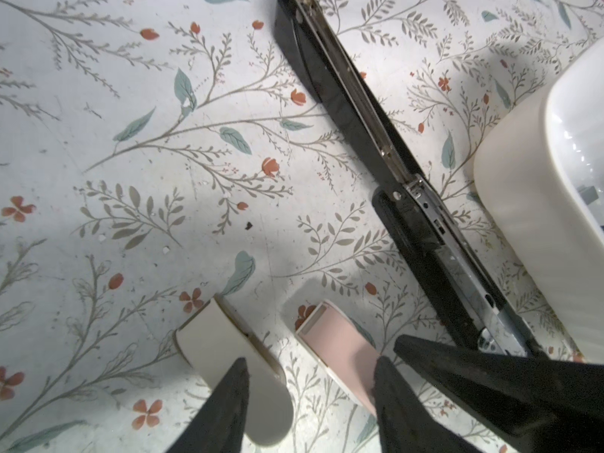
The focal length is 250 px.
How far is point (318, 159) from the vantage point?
177 millimetres

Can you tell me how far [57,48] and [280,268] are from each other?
0.560ft

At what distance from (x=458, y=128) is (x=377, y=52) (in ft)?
0.300

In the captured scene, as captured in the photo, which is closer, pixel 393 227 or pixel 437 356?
pixel 437 356

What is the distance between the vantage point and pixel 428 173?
20.0 centimetres

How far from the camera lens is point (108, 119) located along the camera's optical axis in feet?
0.485

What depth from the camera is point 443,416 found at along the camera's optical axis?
0.567 feet

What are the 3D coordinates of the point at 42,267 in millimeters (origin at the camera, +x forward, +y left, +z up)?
(131, 128, -19)

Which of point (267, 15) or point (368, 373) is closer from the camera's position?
point (368, 373)

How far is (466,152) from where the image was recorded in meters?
0.214

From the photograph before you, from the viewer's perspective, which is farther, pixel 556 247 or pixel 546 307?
pixel 546 307

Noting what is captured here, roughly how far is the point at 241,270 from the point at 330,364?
0.229 ft

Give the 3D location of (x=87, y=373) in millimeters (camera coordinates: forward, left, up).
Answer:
(129, 105, -68)

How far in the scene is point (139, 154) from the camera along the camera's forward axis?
0.149 m

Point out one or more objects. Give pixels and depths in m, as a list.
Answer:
- white tub (528,219): 0.177 m

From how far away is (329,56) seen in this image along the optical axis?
159mm

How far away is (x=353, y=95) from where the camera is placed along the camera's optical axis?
0.523ft

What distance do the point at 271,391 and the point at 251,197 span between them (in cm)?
10.0
